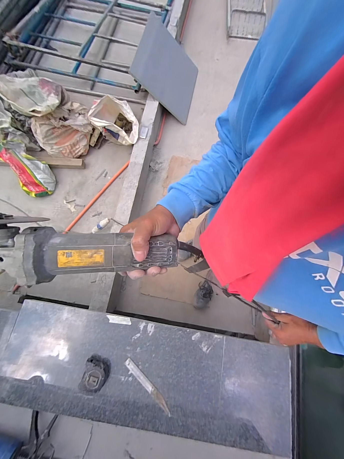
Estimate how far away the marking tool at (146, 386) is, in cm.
62.7
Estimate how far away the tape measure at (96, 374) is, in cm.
61.3
